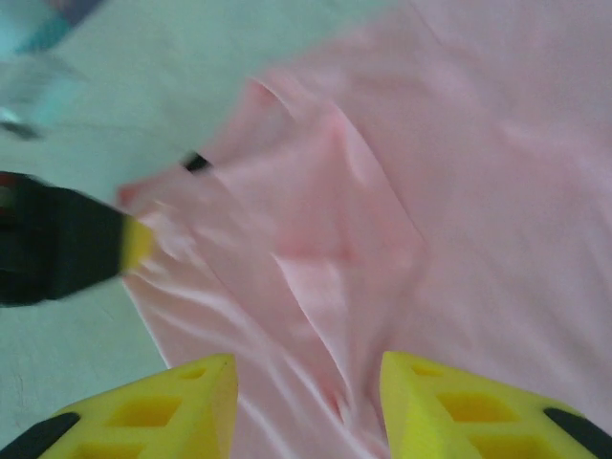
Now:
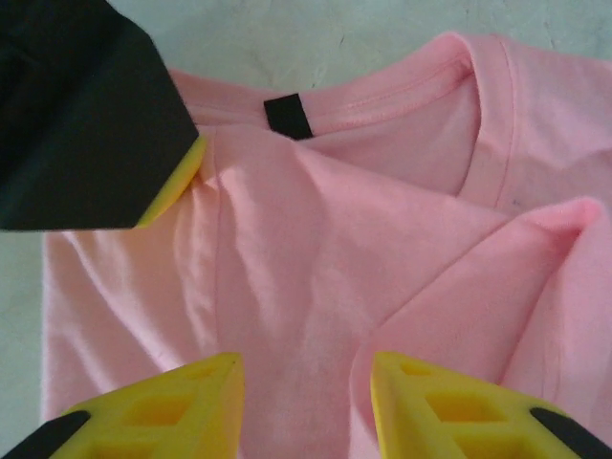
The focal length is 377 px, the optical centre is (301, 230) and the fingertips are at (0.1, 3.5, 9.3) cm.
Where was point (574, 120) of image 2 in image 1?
[325, 74]
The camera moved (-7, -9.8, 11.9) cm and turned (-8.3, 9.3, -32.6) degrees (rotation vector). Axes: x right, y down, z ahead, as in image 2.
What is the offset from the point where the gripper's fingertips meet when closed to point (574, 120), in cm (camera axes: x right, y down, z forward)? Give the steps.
In image 1: (325, 74)
Lens distortion: small
Corrected for the turn = (325, 74) rotated by (8.3, -9.3, 32.6) degrees = (367, 35)
Parallax in x = 367 - 574 = -207 px
Pixels from centre = 367 - 301 = 66 px
Depth = (focal length * move right - pixels from centre * move ahead) / parallax = (377 * (-7) - 66 * 11.9) / (-207) = (-2639 - 785.4) / (-207) = -3424.4 / (-207) = 16.5 cm
Right of the camera ~ 12.1 cm
Down from the camera ~ -4.9 cm
Offset = (right, down, depth) - fingertips = (12.1, -4.9, 16.5) - (0.1, 3.5, 9.3) = (12.0, -8.4, 7.2) cm
Would closing now pinch that exact spot? no
